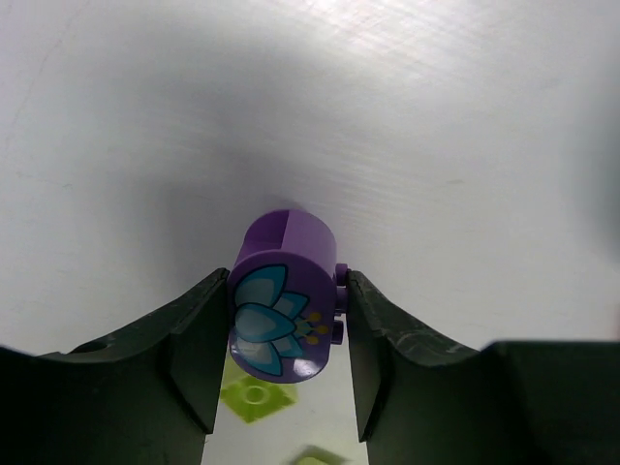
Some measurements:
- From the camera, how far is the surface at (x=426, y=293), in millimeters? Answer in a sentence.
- The camera sees the surface at (x=426, y=293) at a depth of 202 mm.
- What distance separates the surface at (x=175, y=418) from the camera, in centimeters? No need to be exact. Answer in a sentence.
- In this image, the depth of the surface at (x=175, y=418) is roughly 8 cm.
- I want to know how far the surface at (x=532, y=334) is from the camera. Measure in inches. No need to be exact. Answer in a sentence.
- The distance between the lens and the surface at (x=532, y=334) is 9 in.
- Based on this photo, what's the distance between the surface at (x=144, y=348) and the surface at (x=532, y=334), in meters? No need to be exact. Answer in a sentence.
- Taking depth into account, the surface at (x=144, y=348) and the surface at (x=532, y=334) are 0.23 m apart.
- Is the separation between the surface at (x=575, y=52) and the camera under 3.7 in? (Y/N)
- N.
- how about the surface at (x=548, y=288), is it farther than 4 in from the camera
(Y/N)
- Y.
